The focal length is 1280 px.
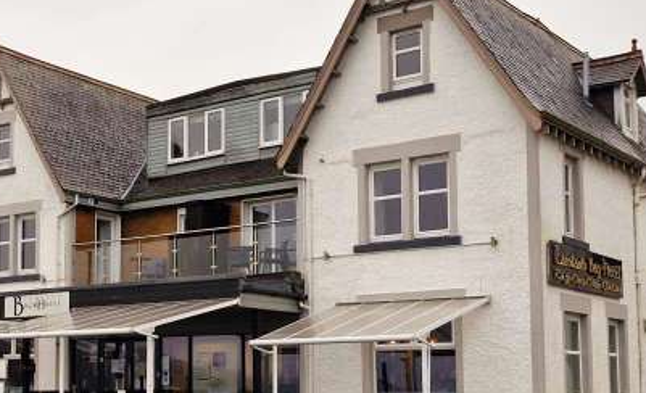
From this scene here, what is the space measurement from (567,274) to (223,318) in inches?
300

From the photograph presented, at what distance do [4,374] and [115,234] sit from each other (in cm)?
538

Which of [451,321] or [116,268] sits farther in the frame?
[116,268]

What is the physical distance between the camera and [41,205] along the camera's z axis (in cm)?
3257

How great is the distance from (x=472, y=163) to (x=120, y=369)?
1068 cm

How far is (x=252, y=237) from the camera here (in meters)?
28.9

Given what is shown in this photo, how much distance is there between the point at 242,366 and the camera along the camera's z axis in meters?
28.8

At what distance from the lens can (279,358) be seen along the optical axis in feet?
92.5

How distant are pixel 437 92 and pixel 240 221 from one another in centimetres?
661

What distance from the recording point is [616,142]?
28589 millimetres

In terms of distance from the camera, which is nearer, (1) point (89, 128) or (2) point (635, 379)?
(2) point (635, 379)

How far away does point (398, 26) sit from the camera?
27.2 m

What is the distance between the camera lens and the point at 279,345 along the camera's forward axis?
26.2 m

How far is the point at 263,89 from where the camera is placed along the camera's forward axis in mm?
31915

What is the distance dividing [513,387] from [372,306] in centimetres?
339

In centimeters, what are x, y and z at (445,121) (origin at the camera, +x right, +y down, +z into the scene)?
(245, -151, 2632)

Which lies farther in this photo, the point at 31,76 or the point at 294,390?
the point at 31,76

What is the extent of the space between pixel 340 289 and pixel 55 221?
8945 millimetres

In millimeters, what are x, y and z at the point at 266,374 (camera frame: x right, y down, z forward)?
(-1241, 3895, 28109)

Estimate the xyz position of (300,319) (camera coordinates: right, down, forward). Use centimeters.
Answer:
(-48, 259, 2705)

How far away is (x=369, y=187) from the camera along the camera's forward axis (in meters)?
27.1
